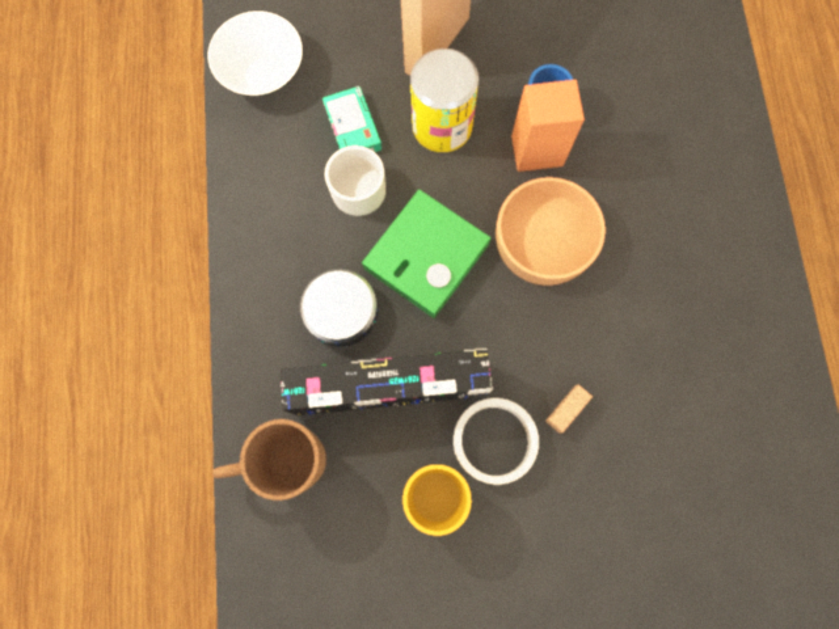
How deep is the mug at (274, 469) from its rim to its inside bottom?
85 mm

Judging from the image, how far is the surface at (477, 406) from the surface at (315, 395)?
178 mm

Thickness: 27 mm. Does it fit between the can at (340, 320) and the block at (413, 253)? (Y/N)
N

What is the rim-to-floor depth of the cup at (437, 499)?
59 mm

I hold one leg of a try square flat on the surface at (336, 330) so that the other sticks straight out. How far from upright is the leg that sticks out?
1°

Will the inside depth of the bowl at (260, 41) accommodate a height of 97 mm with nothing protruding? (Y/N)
N

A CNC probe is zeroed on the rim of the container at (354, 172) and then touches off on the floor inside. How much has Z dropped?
44 mm

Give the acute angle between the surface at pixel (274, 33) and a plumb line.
34°

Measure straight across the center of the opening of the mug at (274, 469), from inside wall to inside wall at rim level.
69 mm

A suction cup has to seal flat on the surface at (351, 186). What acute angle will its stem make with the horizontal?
90°

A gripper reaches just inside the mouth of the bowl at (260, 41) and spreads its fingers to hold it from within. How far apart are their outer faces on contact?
110 mm

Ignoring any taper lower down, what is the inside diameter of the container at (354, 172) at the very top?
62 mm

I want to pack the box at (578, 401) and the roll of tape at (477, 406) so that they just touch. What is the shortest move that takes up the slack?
17 mm

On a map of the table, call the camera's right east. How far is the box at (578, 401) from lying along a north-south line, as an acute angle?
45°

